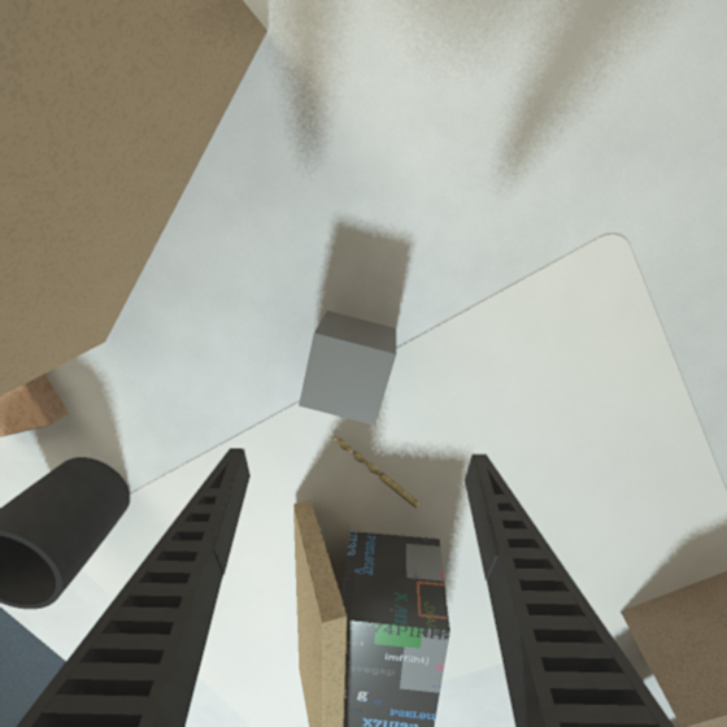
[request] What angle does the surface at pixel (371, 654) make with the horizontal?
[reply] 0 degrees
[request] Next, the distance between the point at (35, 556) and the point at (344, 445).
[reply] 0.173 m
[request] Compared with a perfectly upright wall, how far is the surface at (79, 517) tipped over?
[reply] 2 degrees
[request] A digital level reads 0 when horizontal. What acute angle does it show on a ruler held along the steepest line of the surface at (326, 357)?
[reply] 0 degrees
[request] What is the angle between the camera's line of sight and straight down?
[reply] 23 degrees
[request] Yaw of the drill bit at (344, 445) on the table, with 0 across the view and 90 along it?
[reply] 43 degrees
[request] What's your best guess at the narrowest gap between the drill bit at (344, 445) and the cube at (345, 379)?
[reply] 0.029 m
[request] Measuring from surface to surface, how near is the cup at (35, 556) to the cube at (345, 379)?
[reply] 0.129 m
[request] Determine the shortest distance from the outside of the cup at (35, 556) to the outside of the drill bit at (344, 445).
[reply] 0.125 m
